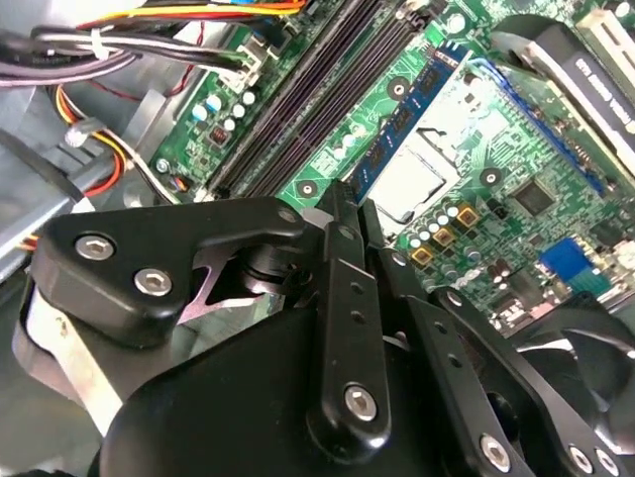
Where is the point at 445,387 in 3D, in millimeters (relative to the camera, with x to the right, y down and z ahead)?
(25, 29, 77)

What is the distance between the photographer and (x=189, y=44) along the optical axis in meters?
0.16

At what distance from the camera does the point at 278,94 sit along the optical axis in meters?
0.20

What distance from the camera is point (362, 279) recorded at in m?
0.10

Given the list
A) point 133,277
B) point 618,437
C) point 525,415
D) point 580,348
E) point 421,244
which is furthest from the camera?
point 421,244

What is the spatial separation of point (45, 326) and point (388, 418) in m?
0.07

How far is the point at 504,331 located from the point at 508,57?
7.41 inches

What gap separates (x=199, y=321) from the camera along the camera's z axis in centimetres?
31.3

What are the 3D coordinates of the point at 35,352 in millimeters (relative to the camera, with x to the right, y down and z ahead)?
(-58, 23, 81)

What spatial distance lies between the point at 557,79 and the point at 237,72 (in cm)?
12.8

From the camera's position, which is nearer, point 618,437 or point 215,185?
point 618,437

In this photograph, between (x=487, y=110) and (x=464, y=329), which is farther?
(x=487, y=110)

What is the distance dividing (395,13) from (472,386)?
0.17 metres

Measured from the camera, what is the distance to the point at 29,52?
0.15 metres

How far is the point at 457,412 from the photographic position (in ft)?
0.24

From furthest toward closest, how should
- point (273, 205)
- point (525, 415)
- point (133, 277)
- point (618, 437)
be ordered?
point (618, 437) → point (273, 205) → point (525, 415) → point (133, 277)

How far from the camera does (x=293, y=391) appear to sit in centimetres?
7.0

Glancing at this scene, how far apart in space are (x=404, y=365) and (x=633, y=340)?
0.15 m

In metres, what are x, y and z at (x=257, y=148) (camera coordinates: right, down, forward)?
(-0.033, -0.050, 0.220)

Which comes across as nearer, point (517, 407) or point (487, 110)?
point (517, 407)

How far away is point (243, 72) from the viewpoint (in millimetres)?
183

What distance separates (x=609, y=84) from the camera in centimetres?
13.5

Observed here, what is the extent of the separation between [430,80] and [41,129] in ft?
0.62
